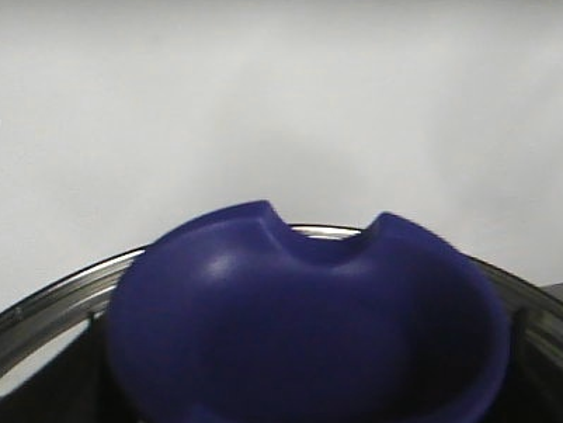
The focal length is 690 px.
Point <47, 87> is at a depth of 0.340 meters.
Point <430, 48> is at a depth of 0.406 meters.
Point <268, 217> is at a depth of 0.113 meters.
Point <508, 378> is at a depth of 0.092 meters.
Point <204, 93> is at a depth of 0.372 meters.
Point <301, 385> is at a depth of 0.097 meters.
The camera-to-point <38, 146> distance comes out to 0.358 meters.
